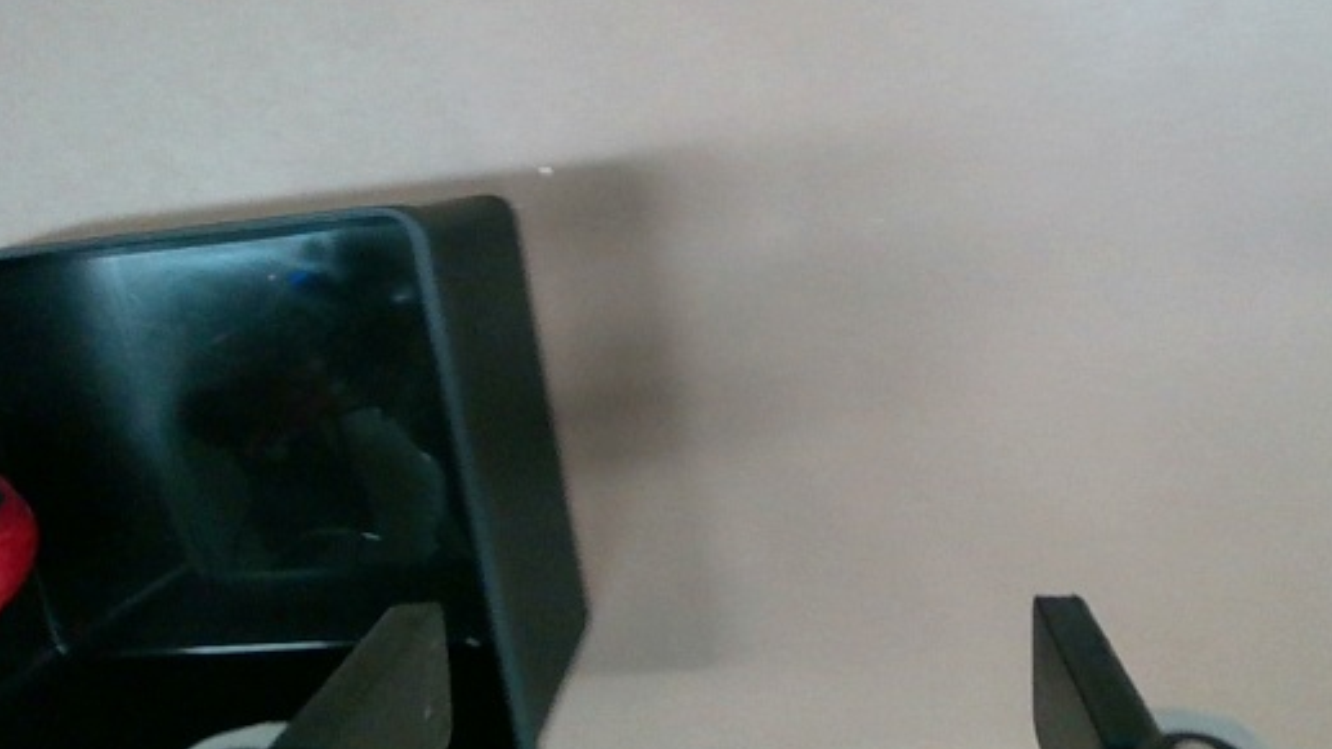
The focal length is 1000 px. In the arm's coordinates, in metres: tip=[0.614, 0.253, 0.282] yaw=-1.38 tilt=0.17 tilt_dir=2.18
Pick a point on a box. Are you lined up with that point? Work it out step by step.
Box: at (503, 407)
Going straight down, the gripper lands at: (876, 274)
Error right in the image ≈ -0.149 m
Error up in the image ≈ -0.046 m
Image right, in the arm's axes = (cos(yaw), sin(yaw)) = (cos(-1.38), sin(-1.38)) = (0.190, -0.982)
Image up, in the arm's axes = (-sin(yaw), cos(yaw)) = (0.982, 0.190)
Move = error right × image right + error up × image up = -0.149 × (0.190, -0.982) + (-0.046) × (0.982, 0.190) = (-0.073, 0.138) m
Target = tip + move = (0.614, 0.253) + (-0.073, 0.138) = (0.541, 0.391) m
Distance to move = √((-0.073)² + 0.138²) = 0.156 m
Lined up (within 0.02 m)? 0.156 ≥ 0.02, so no
